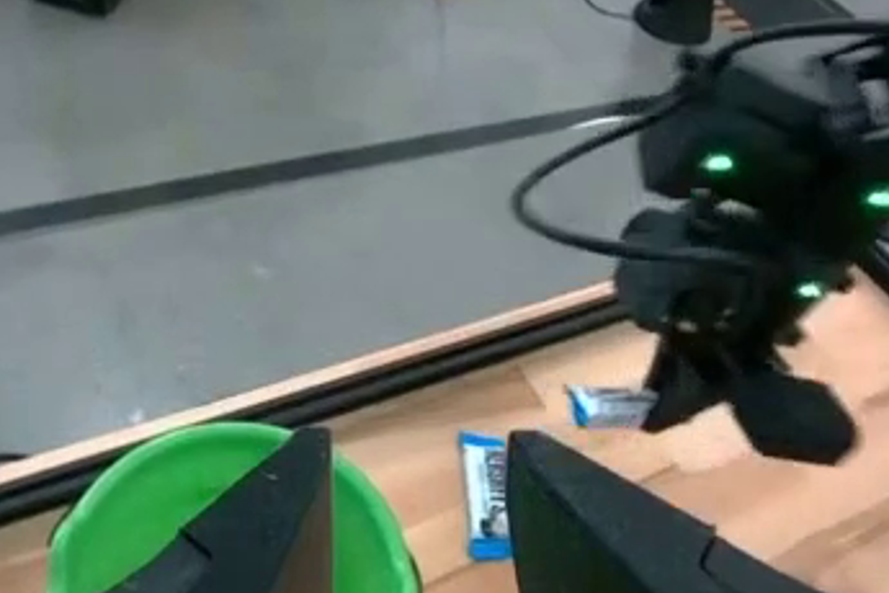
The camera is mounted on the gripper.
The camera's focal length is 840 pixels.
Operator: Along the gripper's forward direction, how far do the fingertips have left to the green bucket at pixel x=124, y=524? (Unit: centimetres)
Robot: The gripper's remaining advance to be level with the green bucket at pixel x=124, y=524 is 26.2 centimetres.
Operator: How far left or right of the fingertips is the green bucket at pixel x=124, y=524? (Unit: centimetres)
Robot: The left/right gap between the gripper fingers and the green bucket at pixel x=124, y=524 measures 12.3 centimetres to the left.
